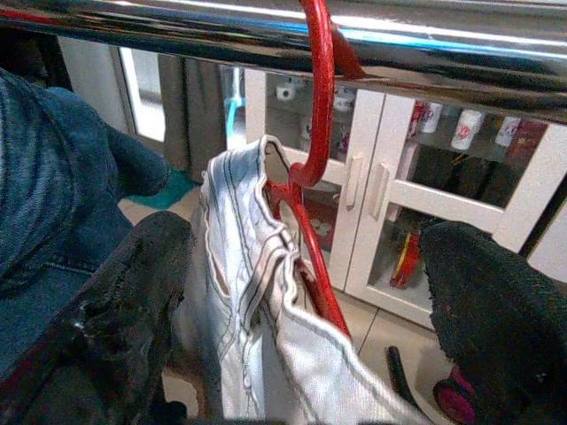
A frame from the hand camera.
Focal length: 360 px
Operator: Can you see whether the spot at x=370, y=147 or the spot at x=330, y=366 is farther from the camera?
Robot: The spot at x=370, y=147
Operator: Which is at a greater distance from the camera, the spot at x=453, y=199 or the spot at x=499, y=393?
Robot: The spot at x=453, y=199
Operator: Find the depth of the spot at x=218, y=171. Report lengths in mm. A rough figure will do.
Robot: Roughly 167 mm
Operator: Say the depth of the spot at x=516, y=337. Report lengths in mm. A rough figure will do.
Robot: Roughly 67 mm
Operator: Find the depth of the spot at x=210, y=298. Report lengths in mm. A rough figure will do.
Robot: Roughly 155 mm
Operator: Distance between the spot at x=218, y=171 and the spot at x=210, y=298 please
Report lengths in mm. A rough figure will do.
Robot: Roughly 58 mm
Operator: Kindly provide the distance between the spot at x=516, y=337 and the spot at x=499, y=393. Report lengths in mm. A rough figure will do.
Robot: Roughly 13 mm
